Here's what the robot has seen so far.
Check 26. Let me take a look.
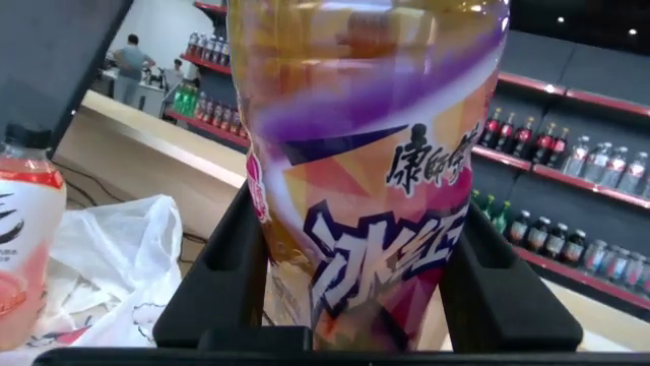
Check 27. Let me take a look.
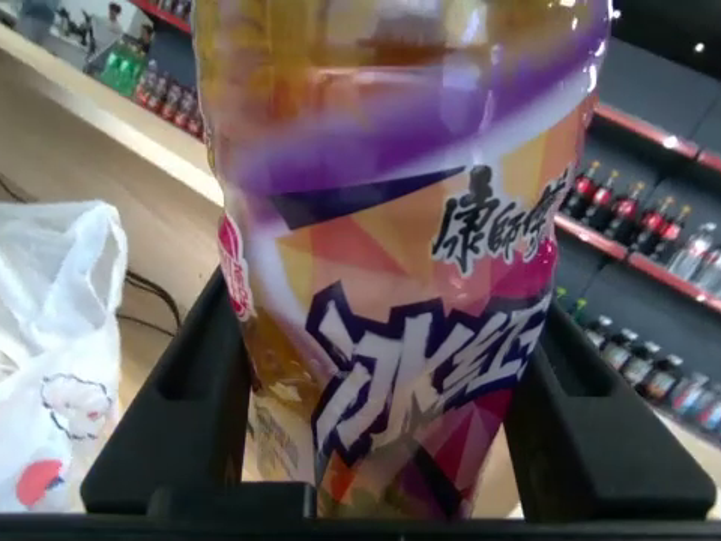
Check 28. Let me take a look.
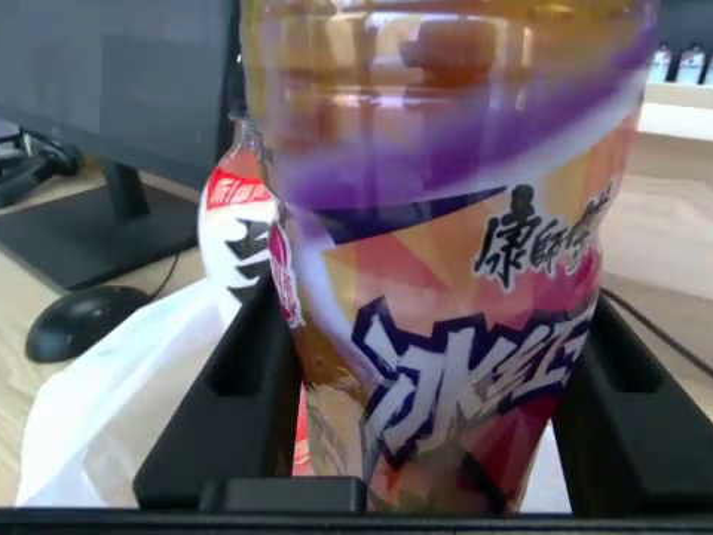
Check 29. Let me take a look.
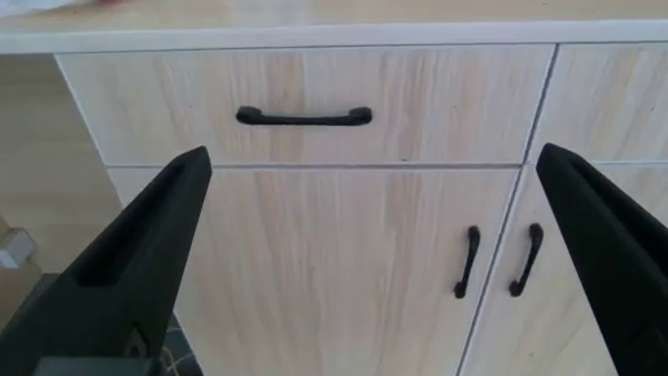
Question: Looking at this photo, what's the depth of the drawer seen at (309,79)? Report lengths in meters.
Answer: 0.407

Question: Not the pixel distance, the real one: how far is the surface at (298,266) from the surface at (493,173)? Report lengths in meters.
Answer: 0.296

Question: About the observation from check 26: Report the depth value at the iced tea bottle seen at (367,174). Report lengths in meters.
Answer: 0.067

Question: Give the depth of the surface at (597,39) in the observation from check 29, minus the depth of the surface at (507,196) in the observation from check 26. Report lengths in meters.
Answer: -1.534

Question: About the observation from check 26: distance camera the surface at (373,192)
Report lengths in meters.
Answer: 0.069

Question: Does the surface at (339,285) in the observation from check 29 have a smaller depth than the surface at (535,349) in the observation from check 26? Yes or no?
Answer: no

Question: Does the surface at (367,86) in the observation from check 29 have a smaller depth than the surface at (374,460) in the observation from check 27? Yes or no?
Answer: no

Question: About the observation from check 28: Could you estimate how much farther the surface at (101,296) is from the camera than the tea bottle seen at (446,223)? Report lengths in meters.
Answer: 0.345

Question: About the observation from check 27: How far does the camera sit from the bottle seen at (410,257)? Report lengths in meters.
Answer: 0.067

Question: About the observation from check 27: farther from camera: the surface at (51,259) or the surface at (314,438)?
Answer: surface at (51,259)

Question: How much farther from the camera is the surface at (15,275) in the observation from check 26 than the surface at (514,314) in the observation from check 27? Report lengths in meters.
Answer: 0.231

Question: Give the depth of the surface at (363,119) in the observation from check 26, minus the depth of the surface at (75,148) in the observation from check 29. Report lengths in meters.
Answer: -1.037

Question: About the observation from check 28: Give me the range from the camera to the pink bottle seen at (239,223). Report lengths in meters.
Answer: 0.180

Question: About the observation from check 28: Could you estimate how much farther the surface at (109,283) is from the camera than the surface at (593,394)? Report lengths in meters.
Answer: 0.401

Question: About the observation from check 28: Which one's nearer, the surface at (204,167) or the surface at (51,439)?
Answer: surface at (51,439)

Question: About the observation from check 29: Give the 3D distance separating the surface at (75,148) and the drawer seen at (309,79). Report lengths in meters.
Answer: 0.942

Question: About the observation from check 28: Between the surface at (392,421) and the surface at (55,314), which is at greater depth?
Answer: surface at (55,314)

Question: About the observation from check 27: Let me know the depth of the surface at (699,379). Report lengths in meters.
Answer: 1.721

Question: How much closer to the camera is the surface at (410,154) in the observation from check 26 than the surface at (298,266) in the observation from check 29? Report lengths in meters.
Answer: 0.548

